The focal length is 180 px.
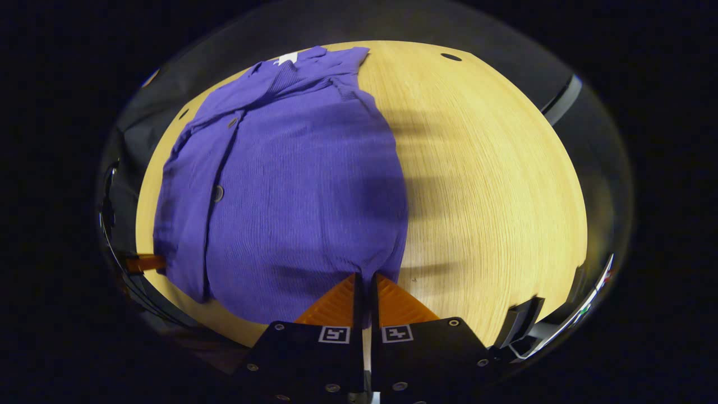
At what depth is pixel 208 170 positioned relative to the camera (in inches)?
6.35

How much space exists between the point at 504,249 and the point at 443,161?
4.66 inches

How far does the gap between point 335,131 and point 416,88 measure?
0.153 metres

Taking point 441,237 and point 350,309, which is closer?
point 350,309

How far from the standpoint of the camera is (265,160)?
0.520 feet

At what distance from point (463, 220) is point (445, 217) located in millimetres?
19

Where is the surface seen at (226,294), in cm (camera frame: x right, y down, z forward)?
(-13.7, 10.3, 12.6)

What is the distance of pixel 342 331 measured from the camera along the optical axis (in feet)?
0.215

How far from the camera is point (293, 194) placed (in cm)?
14.9

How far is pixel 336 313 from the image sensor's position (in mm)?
87

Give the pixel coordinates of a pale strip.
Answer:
[564,99]

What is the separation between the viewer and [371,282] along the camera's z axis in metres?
0.129

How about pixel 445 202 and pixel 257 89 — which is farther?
pixel 257 89

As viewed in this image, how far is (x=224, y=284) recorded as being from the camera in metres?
0.128

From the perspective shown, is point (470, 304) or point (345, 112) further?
point (345, 112)

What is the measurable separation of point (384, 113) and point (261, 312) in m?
0.271

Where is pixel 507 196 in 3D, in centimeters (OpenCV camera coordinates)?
(15.6, -1.2, 14.4)

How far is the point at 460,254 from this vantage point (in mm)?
134
